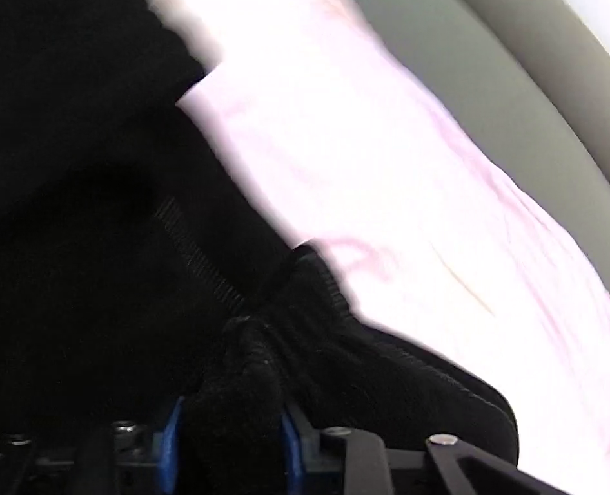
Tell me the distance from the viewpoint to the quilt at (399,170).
0.571 meters
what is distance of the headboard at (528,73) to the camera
1.053 meters
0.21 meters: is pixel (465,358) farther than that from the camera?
yes
